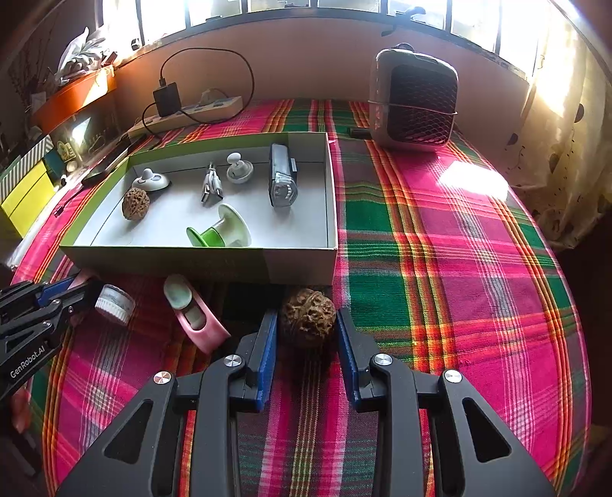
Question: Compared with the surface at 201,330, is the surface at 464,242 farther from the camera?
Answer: Yes.

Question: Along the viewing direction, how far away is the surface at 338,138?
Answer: Roughly 27.9 cm.

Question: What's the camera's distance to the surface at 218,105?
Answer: Roughly 34.3 cm.

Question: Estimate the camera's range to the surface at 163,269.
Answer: Roughly 13.5 cm.

